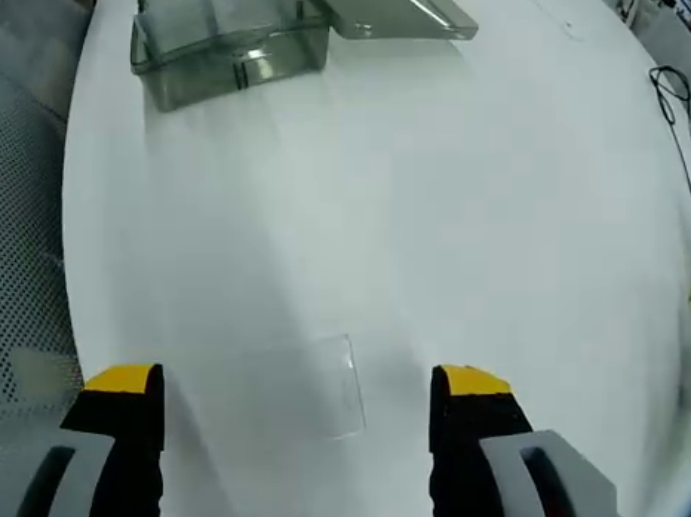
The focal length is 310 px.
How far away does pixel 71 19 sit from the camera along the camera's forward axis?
15.9 cm

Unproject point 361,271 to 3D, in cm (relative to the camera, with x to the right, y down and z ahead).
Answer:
(0.7, 0.6, 15.0)

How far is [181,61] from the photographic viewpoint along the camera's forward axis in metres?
0.121

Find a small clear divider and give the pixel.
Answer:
(325, 385)

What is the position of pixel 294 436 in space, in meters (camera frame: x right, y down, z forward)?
(-0.021, 0.083, 0.128)

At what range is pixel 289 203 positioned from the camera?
0.153 metres

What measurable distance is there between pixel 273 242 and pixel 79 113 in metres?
0.185

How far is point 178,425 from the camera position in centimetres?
12.1

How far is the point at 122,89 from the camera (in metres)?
0.157

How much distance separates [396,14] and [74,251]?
0.262 m

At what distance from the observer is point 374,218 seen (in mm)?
157

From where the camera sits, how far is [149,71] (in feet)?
0.380

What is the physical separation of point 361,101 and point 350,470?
20.3cm

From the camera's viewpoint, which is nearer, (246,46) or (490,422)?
(490,422)

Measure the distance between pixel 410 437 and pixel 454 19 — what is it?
0.271 metres

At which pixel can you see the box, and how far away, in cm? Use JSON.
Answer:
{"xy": [230, 22], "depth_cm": 15.5}

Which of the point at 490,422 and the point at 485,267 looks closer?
the point at 490,422

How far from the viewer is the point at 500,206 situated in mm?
170

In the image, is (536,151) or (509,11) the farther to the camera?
(509,11)
